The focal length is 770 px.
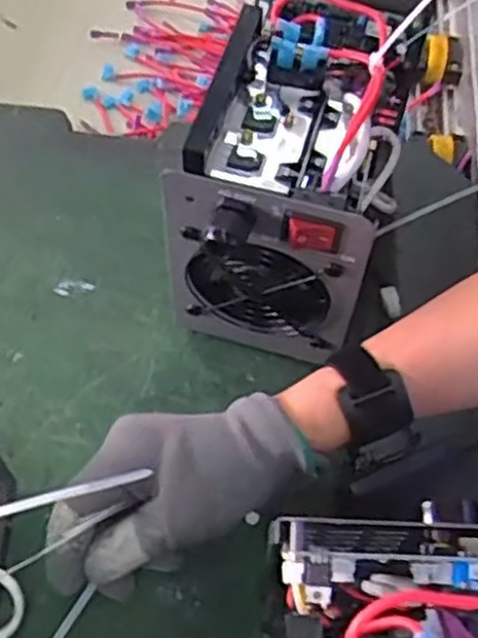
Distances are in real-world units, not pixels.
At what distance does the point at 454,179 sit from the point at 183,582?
368 mm

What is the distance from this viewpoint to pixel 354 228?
38.9cm

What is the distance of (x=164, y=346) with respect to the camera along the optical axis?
1.743 feet

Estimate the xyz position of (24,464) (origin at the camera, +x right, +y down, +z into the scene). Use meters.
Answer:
(-0.136, 0.092, 0.490)

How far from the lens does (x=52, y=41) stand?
823mm

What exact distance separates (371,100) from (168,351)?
21.5cm

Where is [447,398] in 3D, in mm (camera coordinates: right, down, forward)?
(117, 44, 429)

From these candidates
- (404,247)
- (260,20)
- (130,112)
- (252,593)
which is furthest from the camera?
(130,112)

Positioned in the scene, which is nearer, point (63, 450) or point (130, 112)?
point (63, 450)

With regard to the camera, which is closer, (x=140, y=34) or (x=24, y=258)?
(x=24, y=258)

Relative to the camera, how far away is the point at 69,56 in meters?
0.82

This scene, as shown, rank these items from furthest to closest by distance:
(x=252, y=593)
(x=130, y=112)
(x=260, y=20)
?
(x=130, y=112), (x=260, y=20), (x=252, y=593)

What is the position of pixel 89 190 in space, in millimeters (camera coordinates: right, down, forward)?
(-116, -100, 597)

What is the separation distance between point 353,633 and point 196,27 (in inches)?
27.75

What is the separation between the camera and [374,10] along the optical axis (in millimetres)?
468

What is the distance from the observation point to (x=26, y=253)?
57.4 cm

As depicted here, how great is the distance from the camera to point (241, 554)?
0.46 metres

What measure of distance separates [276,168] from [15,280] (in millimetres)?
226

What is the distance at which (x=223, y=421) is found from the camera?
412 mm

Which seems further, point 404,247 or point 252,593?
point 404,247

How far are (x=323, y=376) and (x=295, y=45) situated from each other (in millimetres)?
201

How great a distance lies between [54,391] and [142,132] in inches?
12.87

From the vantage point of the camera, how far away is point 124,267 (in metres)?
0.57
